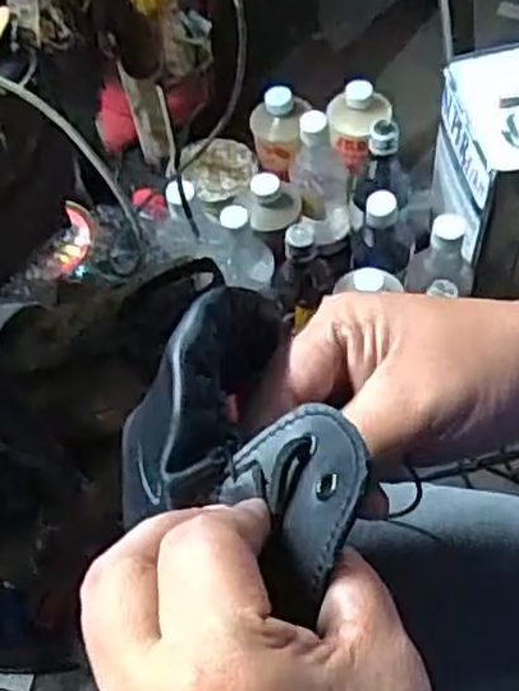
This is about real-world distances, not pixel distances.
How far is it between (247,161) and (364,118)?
0.480 feet

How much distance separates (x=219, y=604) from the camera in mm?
166

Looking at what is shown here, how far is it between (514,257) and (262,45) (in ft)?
1.701

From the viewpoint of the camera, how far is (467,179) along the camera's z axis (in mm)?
834

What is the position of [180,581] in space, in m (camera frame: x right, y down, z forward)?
(-0.018, 0.053, 0.174)

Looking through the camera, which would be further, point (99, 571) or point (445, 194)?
point (445, 194)

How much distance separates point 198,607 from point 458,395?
5.14 inches

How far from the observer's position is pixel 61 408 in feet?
1.819

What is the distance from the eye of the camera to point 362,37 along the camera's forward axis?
1.255 meters

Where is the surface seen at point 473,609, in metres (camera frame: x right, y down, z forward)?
(0.092, 0.113, 0.323)

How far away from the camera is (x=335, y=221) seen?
3.202 ft

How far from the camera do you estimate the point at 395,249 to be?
0.874m

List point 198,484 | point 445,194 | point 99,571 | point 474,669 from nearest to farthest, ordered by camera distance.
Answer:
point 99,571
point 198,484
point 474,669
point 445,194

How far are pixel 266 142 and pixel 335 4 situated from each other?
0.527 metres

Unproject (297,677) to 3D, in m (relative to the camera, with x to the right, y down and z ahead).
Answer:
(0.008, 0.070, 0.160)

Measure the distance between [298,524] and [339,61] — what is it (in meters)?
1.157

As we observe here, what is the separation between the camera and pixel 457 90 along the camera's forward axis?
82.3cm

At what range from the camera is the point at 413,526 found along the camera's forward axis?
1.128 ft

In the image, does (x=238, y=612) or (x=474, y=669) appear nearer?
(x=238, y=612)

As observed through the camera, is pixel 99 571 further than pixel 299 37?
No

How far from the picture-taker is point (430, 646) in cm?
31.3

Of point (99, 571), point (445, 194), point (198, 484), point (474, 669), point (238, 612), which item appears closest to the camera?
point (238, 612)
